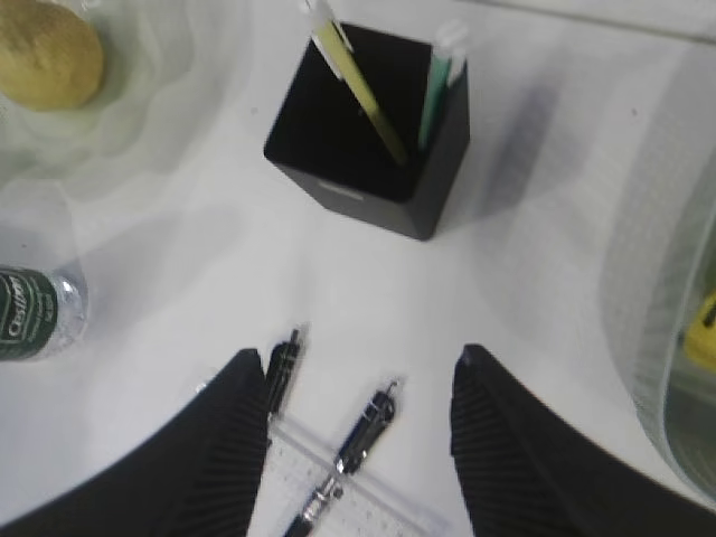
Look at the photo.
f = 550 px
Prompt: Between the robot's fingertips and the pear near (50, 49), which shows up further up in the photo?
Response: The pear near (50, 49)

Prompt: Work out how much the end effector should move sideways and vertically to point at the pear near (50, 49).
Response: Left 18.9cm, then up 4.1cm

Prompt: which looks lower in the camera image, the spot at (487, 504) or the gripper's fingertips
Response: The spot at (487, 504)

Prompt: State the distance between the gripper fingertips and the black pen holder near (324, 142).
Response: 20.0cm

